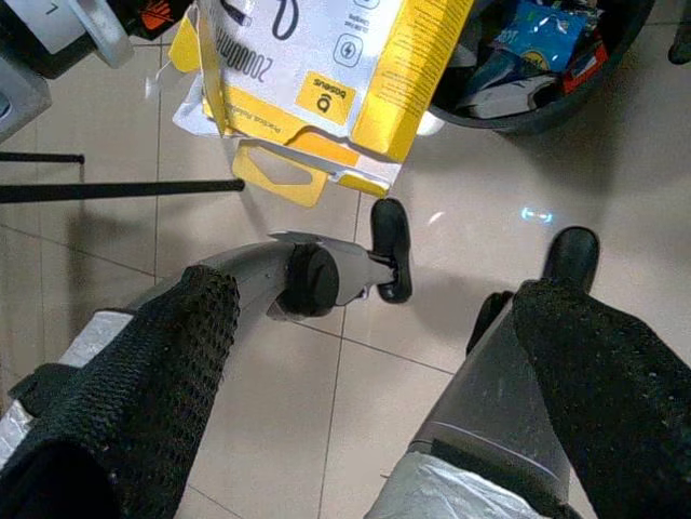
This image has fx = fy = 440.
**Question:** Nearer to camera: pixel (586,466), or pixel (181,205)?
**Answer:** pixel (586,466)

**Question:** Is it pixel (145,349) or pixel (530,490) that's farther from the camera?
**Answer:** pixel (530,490)

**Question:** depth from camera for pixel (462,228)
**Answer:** about 69.5cm

